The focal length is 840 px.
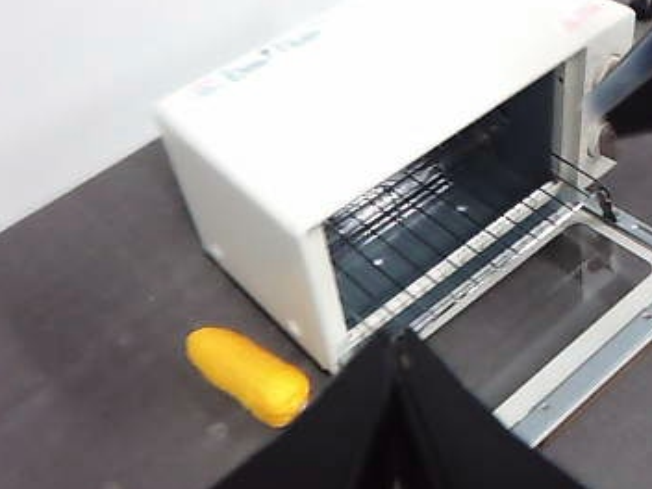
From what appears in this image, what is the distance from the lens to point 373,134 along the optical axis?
622 millimetres

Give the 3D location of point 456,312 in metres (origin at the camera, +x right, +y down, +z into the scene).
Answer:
(0.111, 0.058, 0.713)

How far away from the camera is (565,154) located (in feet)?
2.456

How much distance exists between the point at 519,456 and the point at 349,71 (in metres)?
0.613

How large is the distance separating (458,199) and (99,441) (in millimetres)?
386

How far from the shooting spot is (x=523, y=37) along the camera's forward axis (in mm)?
673

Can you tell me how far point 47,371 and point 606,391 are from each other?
484 mm

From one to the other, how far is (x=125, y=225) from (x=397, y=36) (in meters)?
0.366

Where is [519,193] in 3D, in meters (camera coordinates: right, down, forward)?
(0.187, -0.049, 0.799)

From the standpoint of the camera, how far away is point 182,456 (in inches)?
27.53

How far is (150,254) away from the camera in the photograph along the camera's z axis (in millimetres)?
862

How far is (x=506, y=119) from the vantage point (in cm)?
78.6

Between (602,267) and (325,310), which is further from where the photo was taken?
(602,267)

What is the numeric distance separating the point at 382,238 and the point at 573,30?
25.8 cm

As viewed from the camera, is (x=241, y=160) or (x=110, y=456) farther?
(x=110, y=456)

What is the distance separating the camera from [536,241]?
74.9 centimetres

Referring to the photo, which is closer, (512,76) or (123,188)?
(512,76)

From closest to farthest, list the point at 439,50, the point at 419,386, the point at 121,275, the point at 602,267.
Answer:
the point at 419,386, the point at 439,50, the point at 602,267, the point at 121,275

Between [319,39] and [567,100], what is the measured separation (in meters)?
0.219

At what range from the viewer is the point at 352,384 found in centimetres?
10.9

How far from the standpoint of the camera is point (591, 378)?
0.631 m

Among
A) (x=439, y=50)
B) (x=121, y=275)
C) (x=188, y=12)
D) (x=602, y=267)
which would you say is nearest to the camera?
(x=439, y=50)

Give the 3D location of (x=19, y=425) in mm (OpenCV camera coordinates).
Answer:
(-256, 151, 747)
